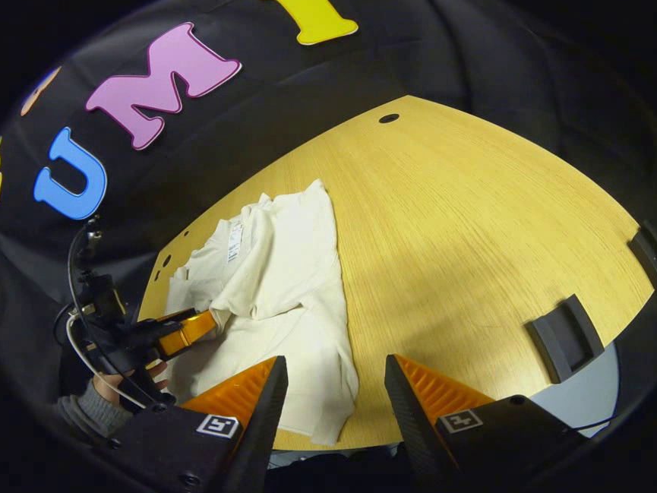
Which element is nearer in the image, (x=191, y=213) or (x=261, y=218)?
(x=261, y=218)

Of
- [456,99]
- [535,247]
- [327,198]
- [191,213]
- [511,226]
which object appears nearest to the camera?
[535,247]

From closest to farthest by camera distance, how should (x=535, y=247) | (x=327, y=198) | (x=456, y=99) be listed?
1. (x=535, y=247)
2. (x=327, y=198)
3. (x=456, y=99)

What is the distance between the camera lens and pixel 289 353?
0.827ft

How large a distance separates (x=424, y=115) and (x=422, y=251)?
433 mm

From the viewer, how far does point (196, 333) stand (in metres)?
0.28

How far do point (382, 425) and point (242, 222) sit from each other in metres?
0.51

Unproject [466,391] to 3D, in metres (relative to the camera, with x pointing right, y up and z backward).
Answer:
(0.067, -0.078, -0.083)

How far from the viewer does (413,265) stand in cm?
25.9

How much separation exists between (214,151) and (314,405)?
698 mm

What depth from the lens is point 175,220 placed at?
0.73 meters

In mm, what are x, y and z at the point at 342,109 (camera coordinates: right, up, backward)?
(43, 460, -610)

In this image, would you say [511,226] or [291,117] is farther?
[291,117]

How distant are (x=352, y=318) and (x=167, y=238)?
812mm

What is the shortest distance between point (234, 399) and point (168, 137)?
0.69m

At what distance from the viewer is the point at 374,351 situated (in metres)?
0.22

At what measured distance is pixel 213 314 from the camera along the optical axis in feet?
1.04

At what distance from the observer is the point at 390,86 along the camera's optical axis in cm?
57.2

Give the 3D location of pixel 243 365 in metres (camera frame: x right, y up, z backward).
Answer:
(-0.119, -0.188, -0.287)

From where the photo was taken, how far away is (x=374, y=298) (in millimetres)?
259

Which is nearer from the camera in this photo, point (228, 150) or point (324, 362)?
point (324, 362)

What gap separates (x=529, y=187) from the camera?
22.4 cm

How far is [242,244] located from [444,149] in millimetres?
438
